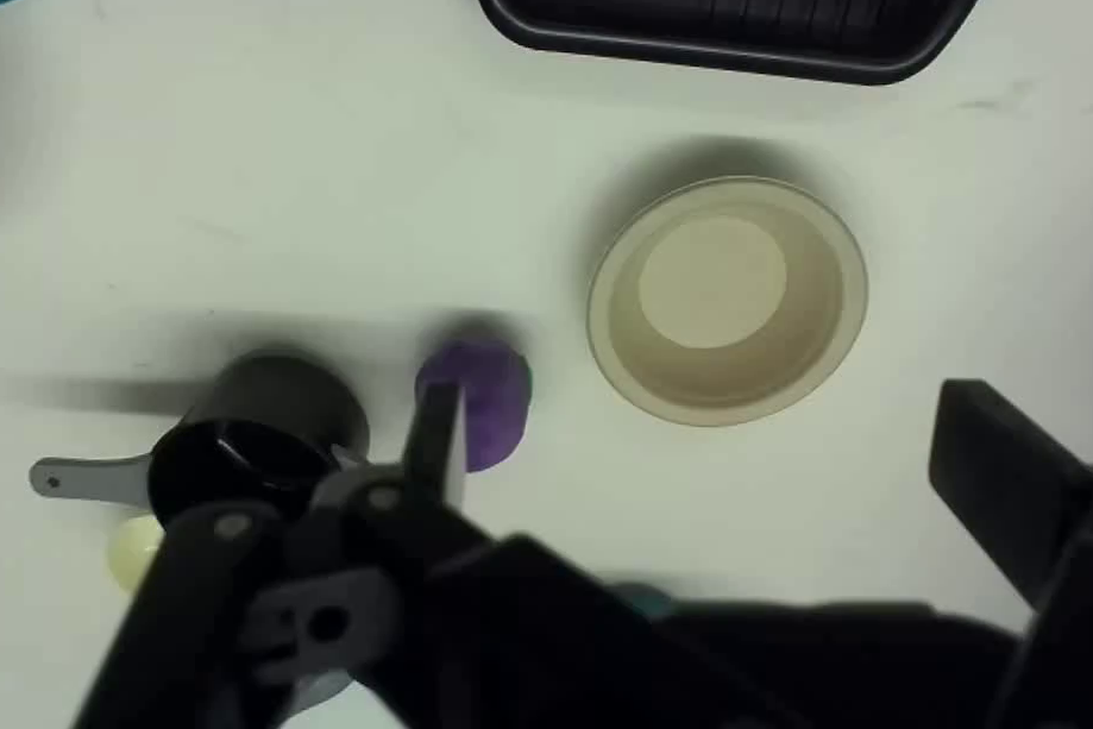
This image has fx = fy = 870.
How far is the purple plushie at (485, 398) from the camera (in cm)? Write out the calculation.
Physical size ≈ 7.2 cm
Opposite edges: (449, 341), (515, 446)
Apparent size = sqrt((515 - 449)^2 + (446 - 341)^2) = 124 px
Depth = focal length * physical size / apparent size = 870 * 7.2 / 124 = 50.5 cm
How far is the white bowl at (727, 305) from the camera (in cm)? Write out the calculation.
Physical size ≈ 15.4 cm
Opposite edges: (589, 301), (866, 301)
Apparent size = 866 - 589 = 277 px
Depth = focal length * physical size / apparent size = 870 * 15.4 / 277 = 48.4 cm
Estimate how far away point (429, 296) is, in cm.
52.4
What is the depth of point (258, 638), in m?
0.104
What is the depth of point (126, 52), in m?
0.455
